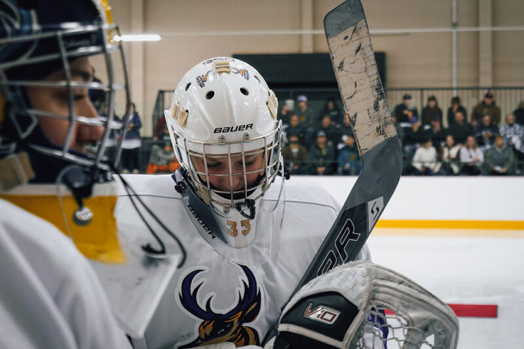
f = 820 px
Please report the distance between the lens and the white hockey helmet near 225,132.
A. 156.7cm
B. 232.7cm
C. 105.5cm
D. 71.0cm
A
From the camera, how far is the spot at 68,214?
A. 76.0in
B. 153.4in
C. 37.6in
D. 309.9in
C
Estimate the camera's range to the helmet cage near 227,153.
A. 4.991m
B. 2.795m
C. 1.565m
C
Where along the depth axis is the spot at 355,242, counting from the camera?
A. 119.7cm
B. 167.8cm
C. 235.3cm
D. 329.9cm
B
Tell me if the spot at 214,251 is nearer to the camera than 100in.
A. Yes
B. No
A
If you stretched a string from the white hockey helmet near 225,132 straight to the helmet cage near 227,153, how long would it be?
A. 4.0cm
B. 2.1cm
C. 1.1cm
A
